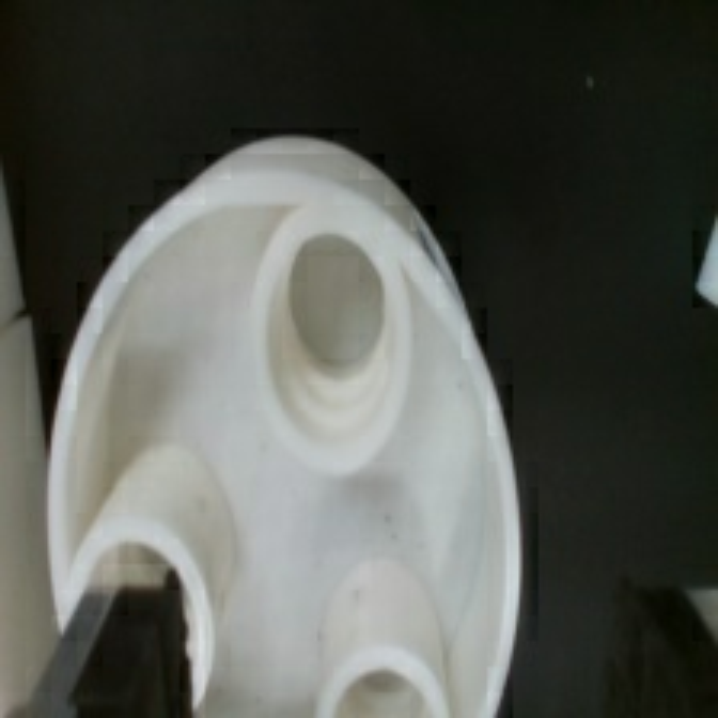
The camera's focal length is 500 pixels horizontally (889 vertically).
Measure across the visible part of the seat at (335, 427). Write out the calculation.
Actual span ≈ 9.1 cm
Edge pixels: (56, 427), (504, 427)
Span in the image = 504 - 56 = 448 px
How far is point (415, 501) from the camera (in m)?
0.128
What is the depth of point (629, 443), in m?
0.136
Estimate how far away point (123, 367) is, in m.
0.121
